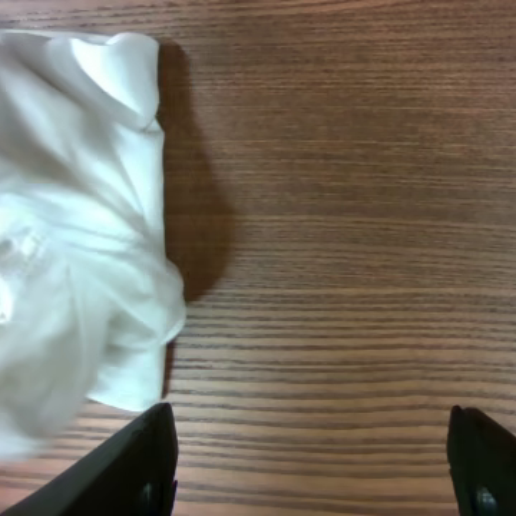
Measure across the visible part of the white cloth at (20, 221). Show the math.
Real span ≈ 15.9 cm
Edges: (1, 31), (44, 445)
Apparent span = √((44 - 1)² + (445 - 31)²) = 416 px
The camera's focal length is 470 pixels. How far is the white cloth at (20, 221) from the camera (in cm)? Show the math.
Depth = focal length × real span / apparent span = 470 × 15.9 / 416 = 18.0 cm
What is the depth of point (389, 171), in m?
0.20
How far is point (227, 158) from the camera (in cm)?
20.7
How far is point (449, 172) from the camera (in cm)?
19.7
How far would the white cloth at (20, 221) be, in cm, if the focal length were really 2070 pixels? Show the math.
Depth = focal length × real span / apparent span = 2070 × 15.9 / 416 = 79.1 cm
